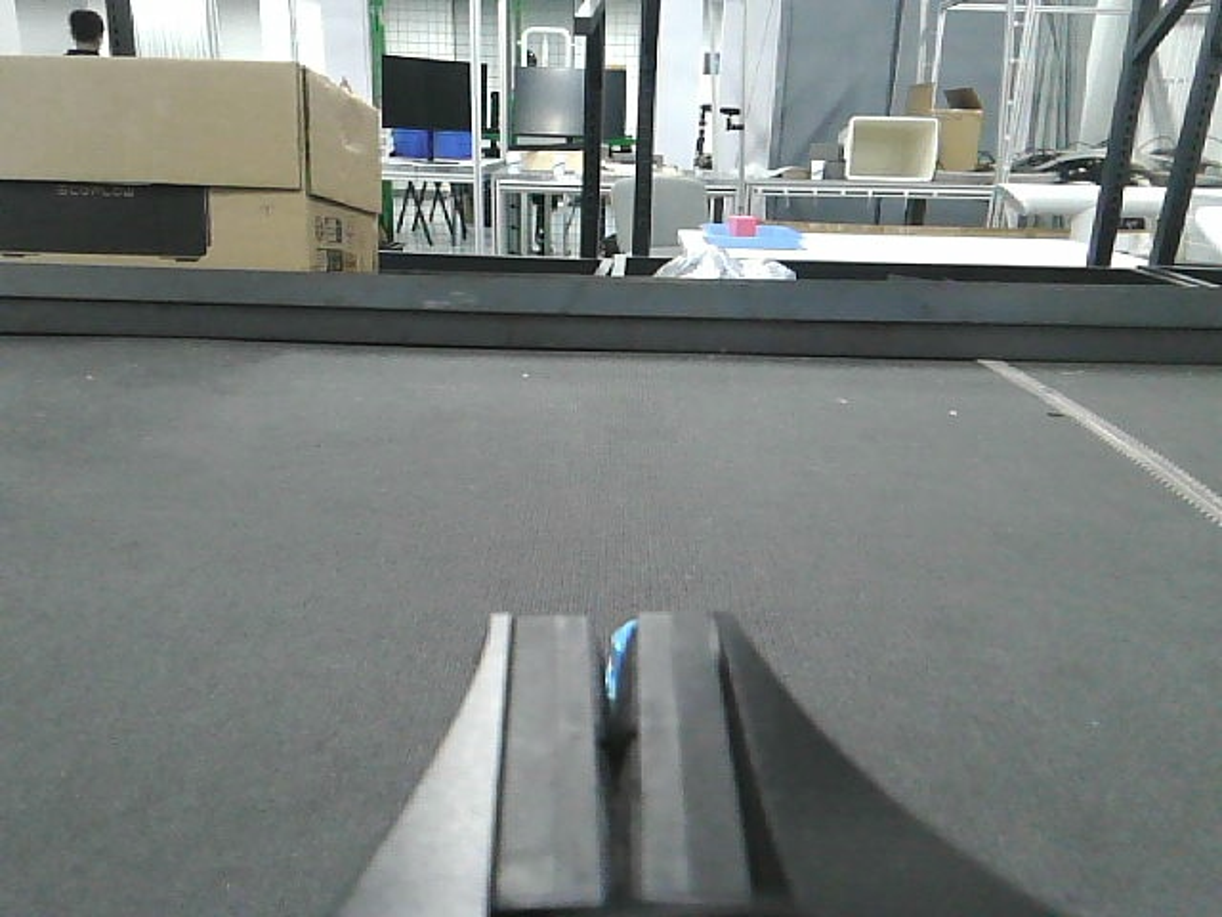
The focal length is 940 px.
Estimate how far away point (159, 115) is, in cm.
98.2
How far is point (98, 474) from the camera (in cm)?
63.6
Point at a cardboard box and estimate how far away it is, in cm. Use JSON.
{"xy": [205, 163], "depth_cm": 99.7}
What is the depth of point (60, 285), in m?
1.01
